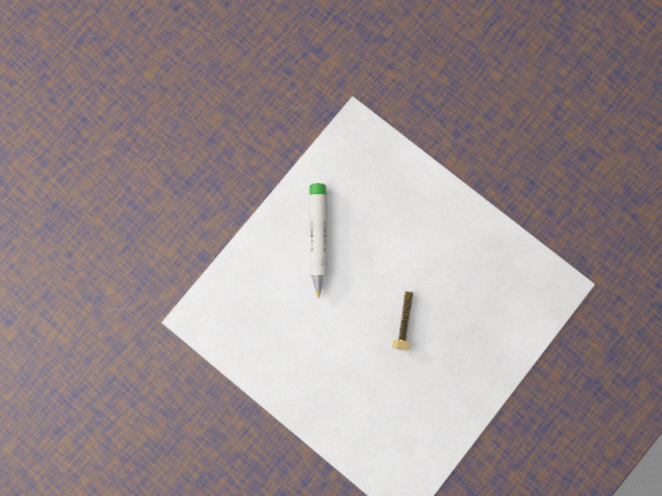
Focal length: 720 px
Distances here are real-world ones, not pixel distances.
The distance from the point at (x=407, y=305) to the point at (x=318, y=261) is 8.1 centimetres.
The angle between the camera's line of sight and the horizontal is 82°.
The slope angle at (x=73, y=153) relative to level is 0°.
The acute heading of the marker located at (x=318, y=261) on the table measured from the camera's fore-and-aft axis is 0°.
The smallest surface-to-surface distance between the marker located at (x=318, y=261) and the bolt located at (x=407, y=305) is 6.5 centimetres.
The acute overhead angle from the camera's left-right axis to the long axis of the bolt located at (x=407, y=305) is 81°.
